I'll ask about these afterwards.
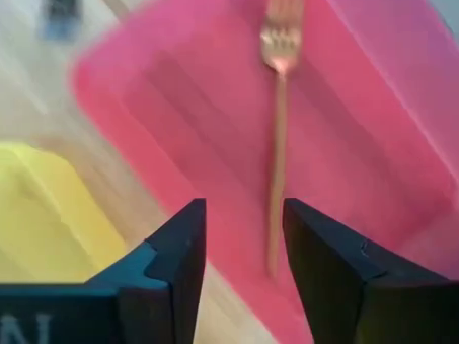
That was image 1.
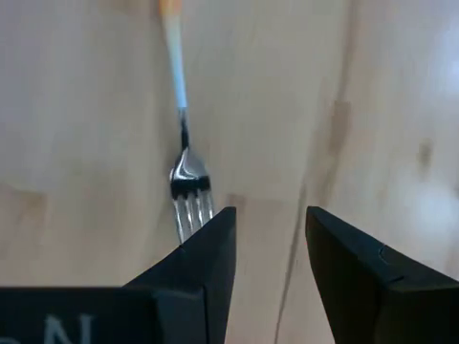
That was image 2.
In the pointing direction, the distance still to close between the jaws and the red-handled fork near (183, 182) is two inches.
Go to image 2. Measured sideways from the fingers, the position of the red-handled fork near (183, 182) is two inches to the left.
